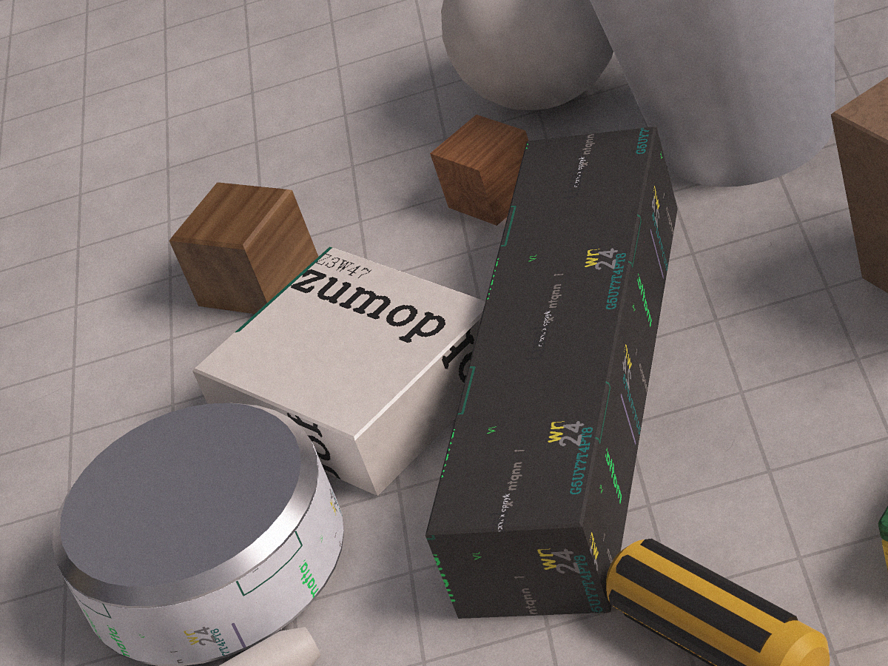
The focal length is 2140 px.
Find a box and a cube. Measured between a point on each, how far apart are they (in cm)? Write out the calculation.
Box: pixel (557, 381), depth ≈ 63.4 cm
Cube: pixel (480, 168), depth ≈ 75.0 cm
Gap in the image plane ≈ 7.5 cm
Depth gap = 75.0 - 63.4 = 11.6 cm
Distance = √(gap in the image plane² + depth gap²) = √(7.5² + 11.6²) = 13.8 cm
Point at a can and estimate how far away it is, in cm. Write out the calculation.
Pixel: (199, 533)
Edges: (74, 596), (324, 471)
Apparent span = √((324 - 74)² + (596 - 471)²) = 280 px
Real span ≈ 8.3 cm
Distance = focal length × real span / apparent span = 2140 × 8.3 / 280 = 63.4 cm
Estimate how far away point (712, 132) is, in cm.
72.6
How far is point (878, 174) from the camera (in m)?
0.643
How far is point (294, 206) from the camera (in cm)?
76.1
